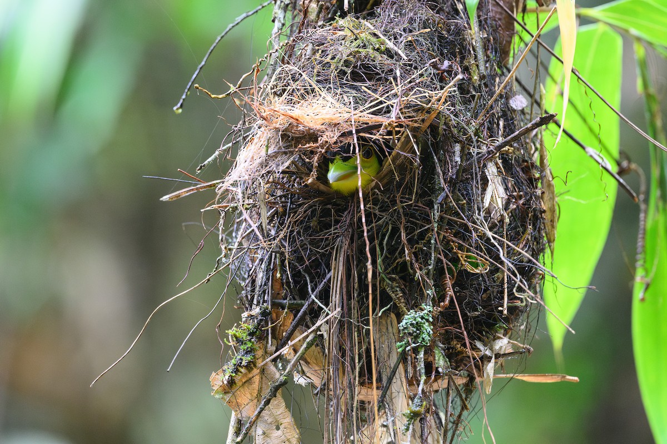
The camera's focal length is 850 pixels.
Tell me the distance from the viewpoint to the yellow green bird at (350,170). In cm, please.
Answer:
46.9 cm.
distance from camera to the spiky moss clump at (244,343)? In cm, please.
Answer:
46.7 cm.
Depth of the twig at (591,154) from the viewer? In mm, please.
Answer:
539 mm.
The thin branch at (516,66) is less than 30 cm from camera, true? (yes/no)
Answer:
No.
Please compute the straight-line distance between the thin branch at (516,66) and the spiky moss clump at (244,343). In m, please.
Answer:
0.207 m.
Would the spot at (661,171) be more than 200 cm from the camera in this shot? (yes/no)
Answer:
No.
